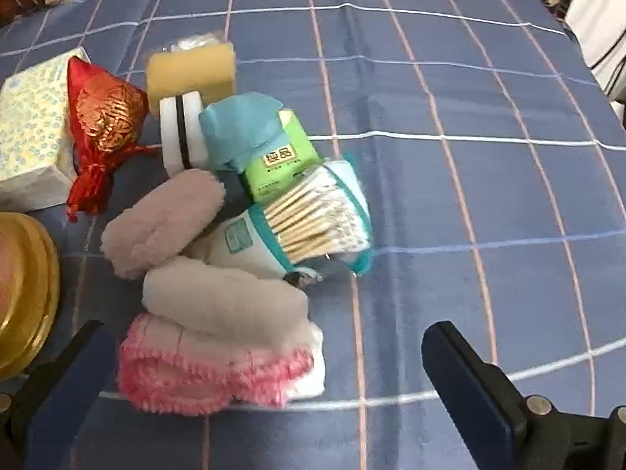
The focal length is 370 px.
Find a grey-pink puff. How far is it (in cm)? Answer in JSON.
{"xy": [162, 224], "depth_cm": 18.3}
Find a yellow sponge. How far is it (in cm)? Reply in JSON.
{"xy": [192, 73], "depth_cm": 23.6}
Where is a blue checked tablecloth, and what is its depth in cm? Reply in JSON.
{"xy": [475, 194], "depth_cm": 24.2}
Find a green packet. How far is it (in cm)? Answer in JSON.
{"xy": [279, 164], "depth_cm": 23.0}
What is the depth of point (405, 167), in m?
0.255
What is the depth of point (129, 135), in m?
0.259
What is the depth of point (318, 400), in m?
0.191
